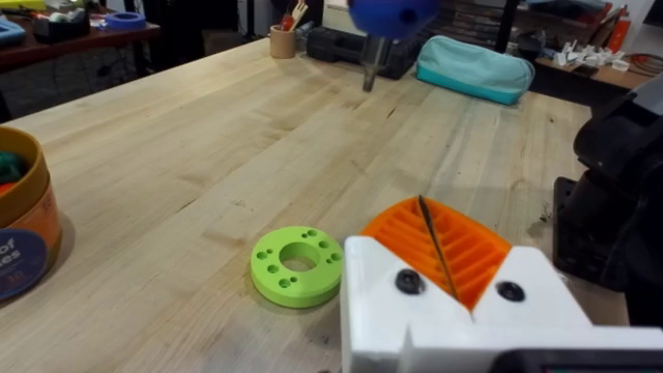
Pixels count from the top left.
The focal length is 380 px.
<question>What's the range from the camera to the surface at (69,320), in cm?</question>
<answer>Looks like 29.3 cm.</answer>
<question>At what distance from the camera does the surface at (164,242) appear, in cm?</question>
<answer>Looks like 36.9 cm.</answer>
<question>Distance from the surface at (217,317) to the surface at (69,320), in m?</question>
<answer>Straight line: 0.111 m.</answer>
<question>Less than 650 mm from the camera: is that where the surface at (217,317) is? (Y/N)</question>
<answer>Y</answer>
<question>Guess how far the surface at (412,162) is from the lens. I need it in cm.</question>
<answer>54.8 cm from the camera.</answer>
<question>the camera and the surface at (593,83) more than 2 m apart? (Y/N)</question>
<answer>N</answer>
